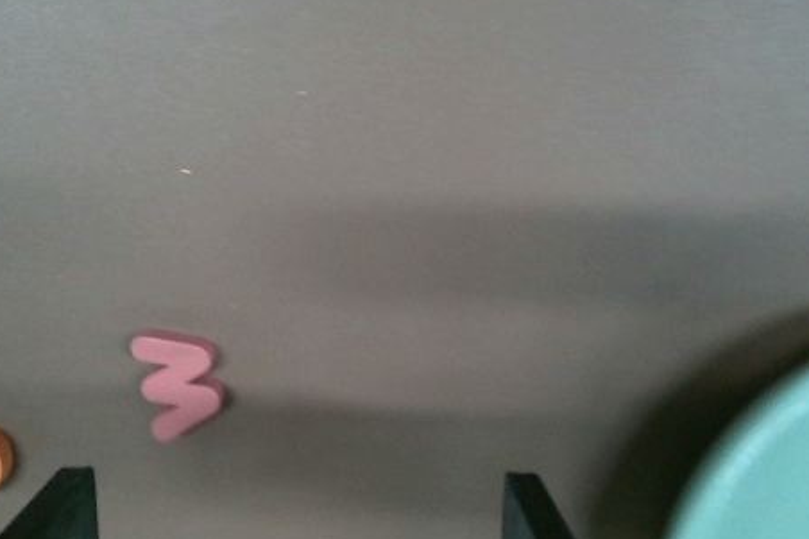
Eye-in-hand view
Measure the sideways offset of the blue plate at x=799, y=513 from the jaws.
Answer: 16.3 cm to the right
How far must you still advance to be level with the blue plate?
Answer: 6.2 cm
Vertically, in the tool's frame, how far is it from the tool tip's line to the blue plate?
Answer: 4.1 cm down
